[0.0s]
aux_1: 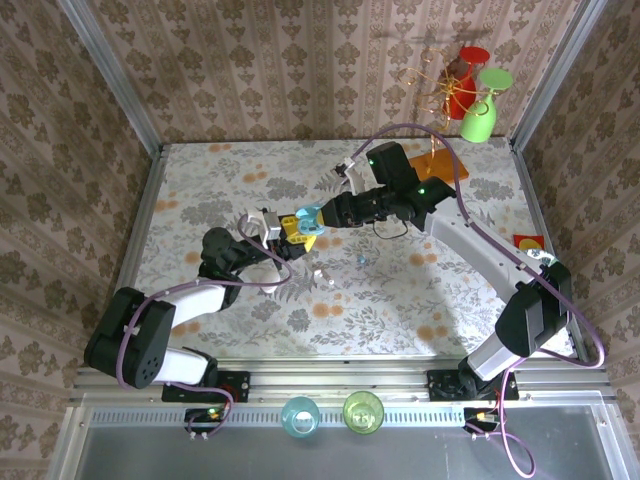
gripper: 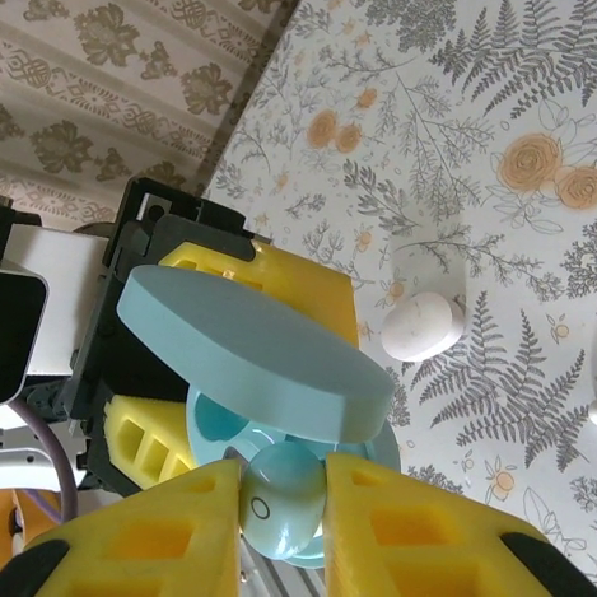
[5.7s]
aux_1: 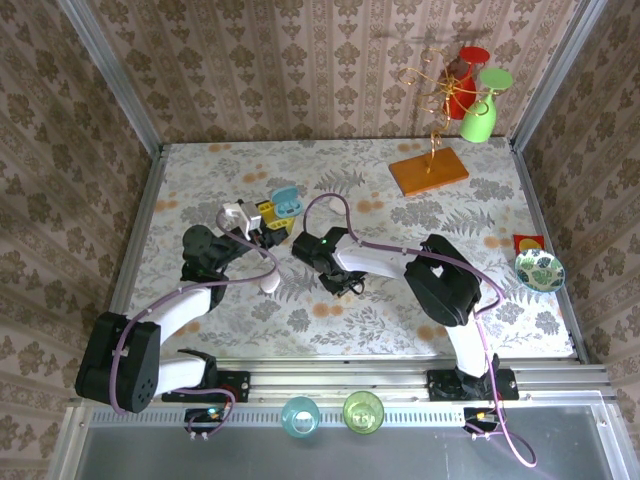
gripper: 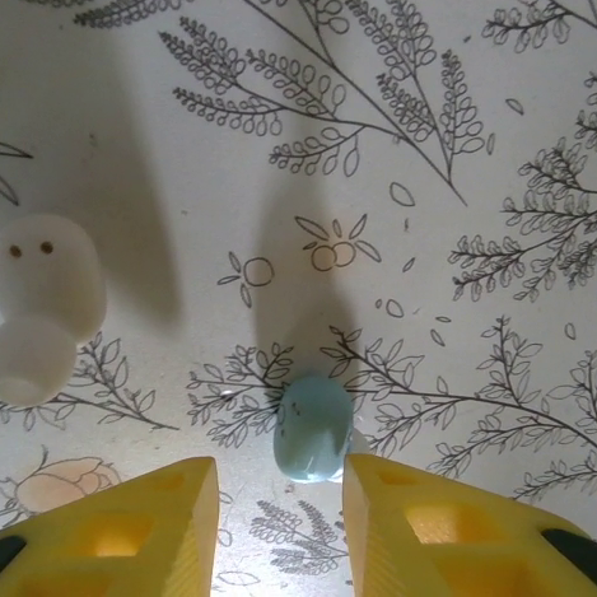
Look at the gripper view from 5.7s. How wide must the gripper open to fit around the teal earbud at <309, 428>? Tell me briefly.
The teal earbud at <309, 428>: about 16 mm.
